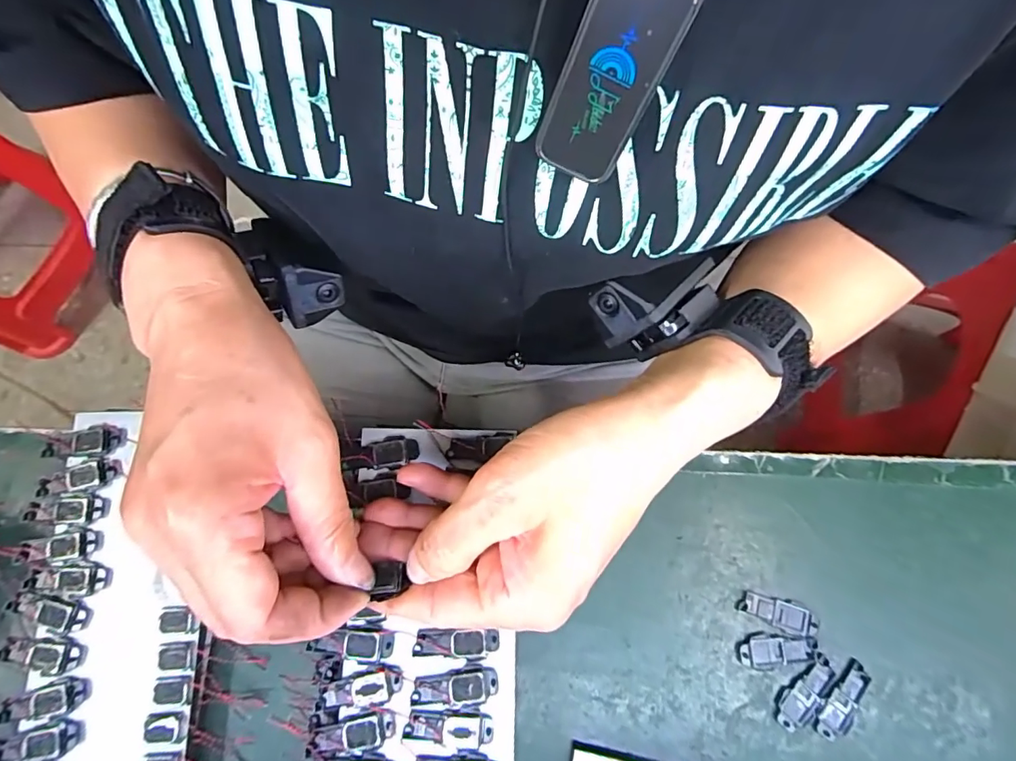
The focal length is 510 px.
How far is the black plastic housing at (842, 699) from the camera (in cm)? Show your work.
Edges: (862, 666), (823, 737)
True span ≈ 4.1 cm
Span in pixels = √((862 - 823)² + (737 - 666)²) = 81 px
Distance from the camera = focal length · true span / span in pixels = 510 · 4.1 / 81 = 25.8 cm
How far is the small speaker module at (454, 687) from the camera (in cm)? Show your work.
Edges: (410, 696), (498, 684)
True span ≈ 4.1 cm
Span in pixels = √((498 - 410)² + (696 - 684)²) = 89 px
Distance from the camera = focal length · true span / span in pixels = 510 · 4.1 / 89 = 23.5 cm
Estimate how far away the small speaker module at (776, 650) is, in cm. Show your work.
Edges: (735, 652), (815, 652)
True span ≈ 4.1 cm
Span in pixels = 815 - 735 = 80 px
Distance from the camera = focal length · true span / span in pixels = 510 · 4.1 / 80 = 26.1 cm
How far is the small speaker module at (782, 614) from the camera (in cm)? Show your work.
Edges: (742, 594), (817, 630)
True span ≈ 4.4 cm
Span in pixels = √((817 - 742)² + (630 - 594)²) = 83 px
Distance from the camera = focal length · true span / span in pixels = 510 · 4.4 / 83 = 27.0 cm
